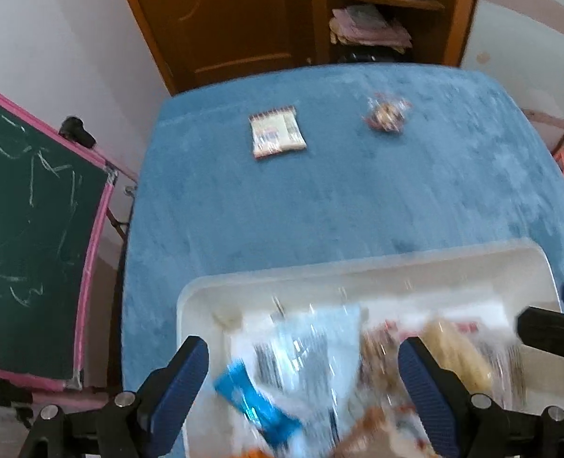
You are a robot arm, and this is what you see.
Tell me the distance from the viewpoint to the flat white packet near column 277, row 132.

about 14.9 in

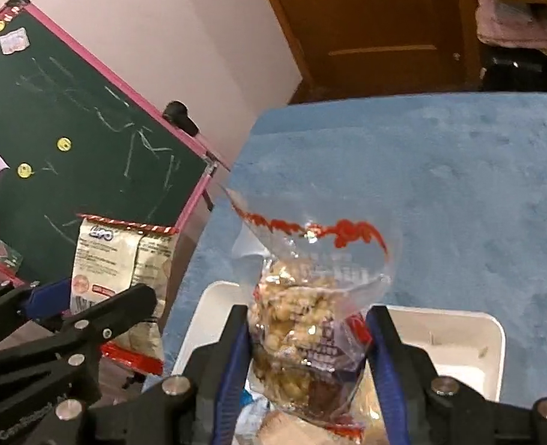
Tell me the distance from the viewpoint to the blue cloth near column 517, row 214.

about 15.1 in

